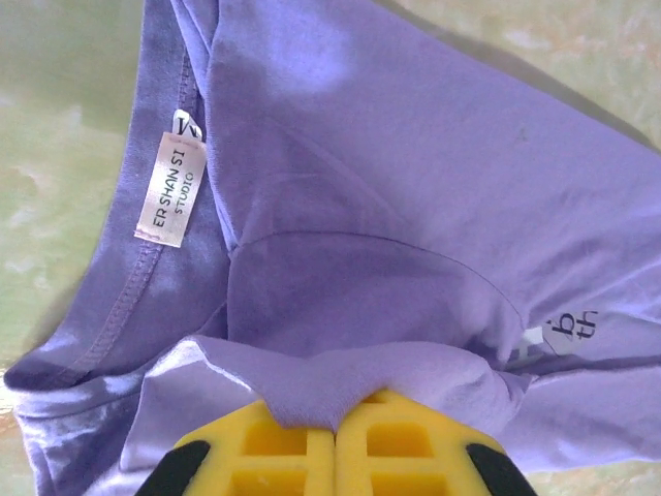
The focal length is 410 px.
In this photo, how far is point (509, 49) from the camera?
0.191 metres

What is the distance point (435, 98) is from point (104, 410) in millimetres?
186

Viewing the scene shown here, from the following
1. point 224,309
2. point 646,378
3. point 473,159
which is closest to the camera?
point 224,309

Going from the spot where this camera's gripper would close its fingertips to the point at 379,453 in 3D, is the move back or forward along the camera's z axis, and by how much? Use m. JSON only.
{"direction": "back", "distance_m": 0.023}

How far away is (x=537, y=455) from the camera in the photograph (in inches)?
10.08

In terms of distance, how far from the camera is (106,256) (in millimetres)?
144

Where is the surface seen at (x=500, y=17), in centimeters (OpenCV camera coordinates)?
(7.8, -10.6, 18.5)

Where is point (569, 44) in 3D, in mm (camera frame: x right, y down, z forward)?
(122, -103, 205)

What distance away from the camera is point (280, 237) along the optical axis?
6.50 inches

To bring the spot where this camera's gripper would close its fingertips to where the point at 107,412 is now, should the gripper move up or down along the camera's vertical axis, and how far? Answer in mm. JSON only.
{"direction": "down", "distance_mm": 35}

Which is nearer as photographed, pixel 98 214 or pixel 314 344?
pixel 98 214

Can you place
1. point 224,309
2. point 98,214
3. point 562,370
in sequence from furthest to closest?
1. point 562,370
2. point 224,309
3. point 98,214

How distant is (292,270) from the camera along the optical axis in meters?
0.170

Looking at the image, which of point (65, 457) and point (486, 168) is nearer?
point (65, 457)

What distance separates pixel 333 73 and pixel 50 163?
104mm

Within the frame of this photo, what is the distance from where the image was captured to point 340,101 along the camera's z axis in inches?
6.42

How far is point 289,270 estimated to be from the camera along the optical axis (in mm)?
170

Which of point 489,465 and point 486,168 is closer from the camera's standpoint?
point 489,465

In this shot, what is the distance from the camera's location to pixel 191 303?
0.160 metres

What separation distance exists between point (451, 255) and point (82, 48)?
16.9 cm

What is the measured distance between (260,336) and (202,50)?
4.33 inches

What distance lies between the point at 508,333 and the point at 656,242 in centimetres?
13.0

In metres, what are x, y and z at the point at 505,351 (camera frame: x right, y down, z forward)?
(0.094, 0.056, 0.217)

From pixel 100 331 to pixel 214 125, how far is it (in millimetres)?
86

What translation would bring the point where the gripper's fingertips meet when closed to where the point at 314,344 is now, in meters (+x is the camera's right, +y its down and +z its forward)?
(-0.008, 0.011, 0.076)

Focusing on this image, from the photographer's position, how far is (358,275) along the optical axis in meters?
0.182

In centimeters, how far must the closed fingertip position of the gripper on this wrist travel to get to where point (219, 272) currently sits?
8.3
